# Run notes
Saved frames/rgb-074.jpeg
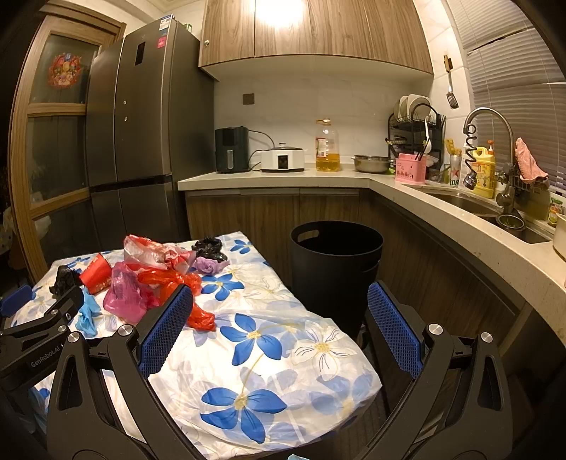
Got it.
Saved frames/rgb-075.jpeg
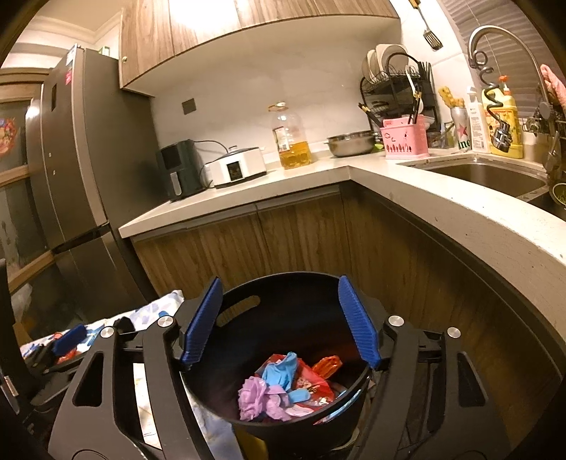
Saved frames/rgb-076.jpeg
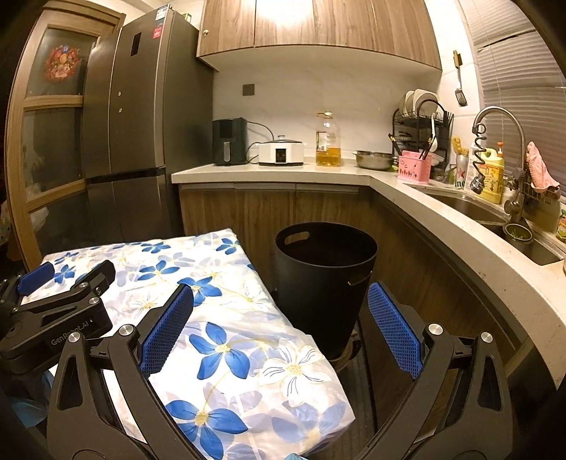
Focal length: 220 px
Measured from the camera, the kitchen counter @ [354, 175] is 35.8 in away.
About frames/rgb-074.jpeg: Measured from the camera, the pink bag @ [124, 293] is 10.5 in away.
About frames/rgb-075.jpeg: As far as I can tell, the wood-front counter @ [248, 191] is 27.9 in from the camera.
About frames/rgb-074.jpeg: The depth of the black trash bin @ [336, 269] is 15.9 in.
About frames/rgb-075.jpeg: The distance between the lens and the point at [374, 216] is 23.7 in.
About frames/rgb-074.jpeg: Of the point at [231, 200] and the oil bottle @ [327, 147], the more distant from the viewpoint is the oil bottle @ [327, 147].
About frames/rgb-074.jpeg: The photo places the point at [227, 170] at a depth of 50.8 in.
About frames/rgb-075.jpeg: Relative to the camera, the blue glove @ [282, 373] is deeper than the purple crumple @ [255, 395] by 2.1 in.
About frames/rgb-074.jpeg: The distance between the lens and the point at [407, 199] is 22.1 in.
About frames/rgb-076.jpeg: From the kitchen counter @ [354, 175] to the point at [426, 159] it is 13.4 in.
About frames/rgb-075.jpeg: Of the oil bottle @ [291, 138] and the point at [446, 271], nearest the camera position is the point at [446, 271].
